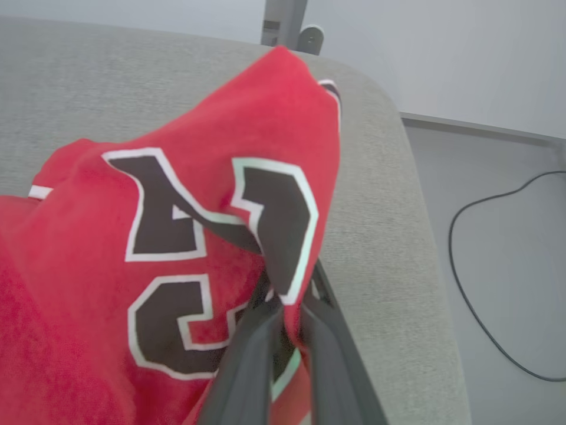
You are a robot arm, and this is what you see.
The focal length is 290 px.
pixel (x=5, y=94) camera distance: 23.8 centimetres.
depth reading for pixel (x=156, y=48): 30.4 centimetres.
pixel (x=126, y=53) depth from viewpoint: 29.4 centimetres.
range to pixel (x=103, y=79): 27.0 centimetres.
pixel (x=191, y=48) z-depth: 30.7 centimetres.
pixel (x=4, y=53) depth from viewpoint: 26.0 centimetres.
pixel (x=154, y=87) z distance from camera: 27.9 centimetres.
